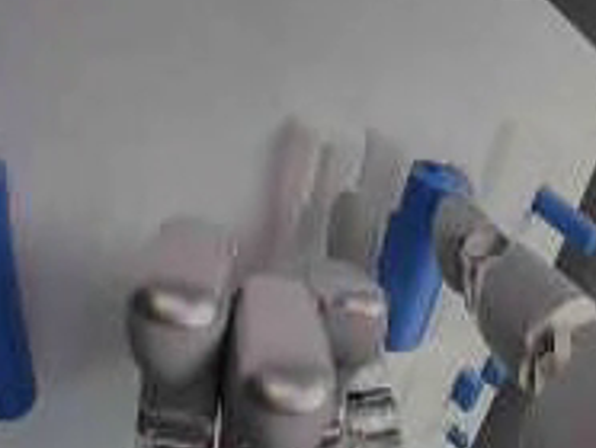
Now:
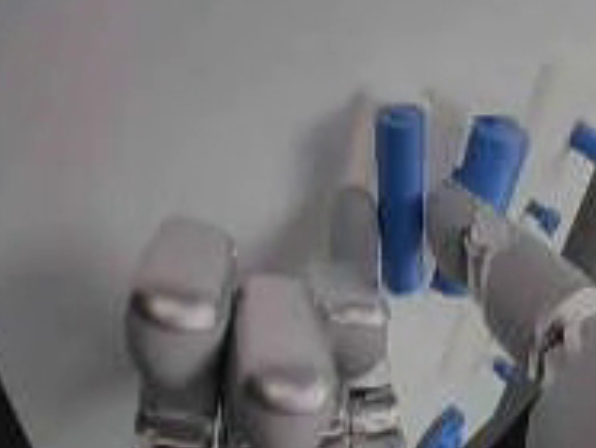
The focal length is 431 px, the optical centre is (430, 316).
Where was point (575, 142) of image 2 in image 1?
[538, 207]
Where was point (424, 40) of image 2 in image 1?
[375, 86]
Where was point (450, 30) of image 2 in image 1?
[403, 79]
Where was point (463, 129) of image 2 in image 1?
[416, 182]
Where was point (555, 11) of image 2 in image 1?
[521, 72]
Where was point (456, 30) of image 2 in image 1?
[410, 80]
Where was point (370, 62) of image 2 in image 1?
[315, 102]
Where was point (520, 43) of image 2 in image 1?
[481, 100]
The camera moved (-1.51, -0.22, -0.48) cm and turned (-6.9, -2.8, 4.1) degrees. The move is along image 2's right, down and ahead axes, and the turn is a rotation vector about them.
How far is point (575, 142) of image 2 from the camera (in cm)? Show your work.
Same point in image 1: (538, 207)
Lens distortion: too large to triangulate
Depth ≈ 24.7 cm
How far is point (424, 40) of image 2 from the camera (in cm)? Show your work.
Same point in image 1: (375, 86)
Lens distortion: too large to triangulate
Depth ≈ 13.5 cm
